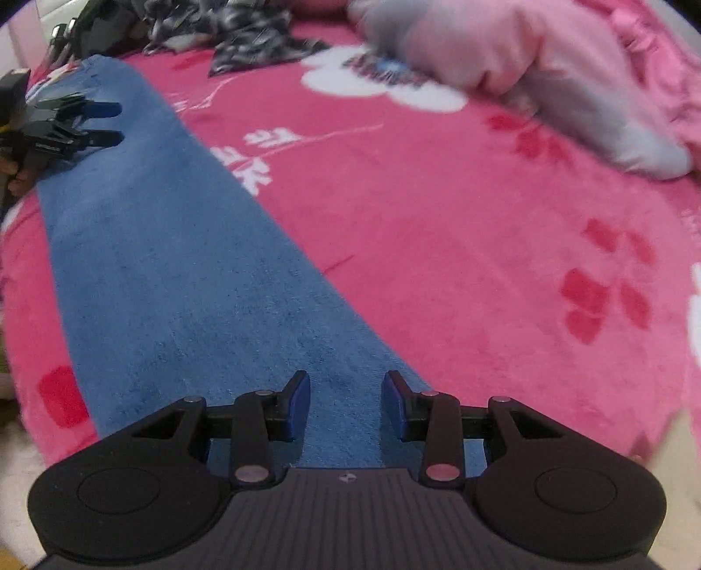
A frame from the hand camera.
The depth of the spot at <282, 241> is 0.182 m.
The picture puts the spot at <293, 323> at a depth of 0.163 m.
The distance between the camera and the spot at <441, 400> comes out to 0.091 m.
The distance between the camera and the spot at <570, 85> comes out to 0.261 m.
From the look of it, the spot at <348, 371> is 0.157 m from the camera.
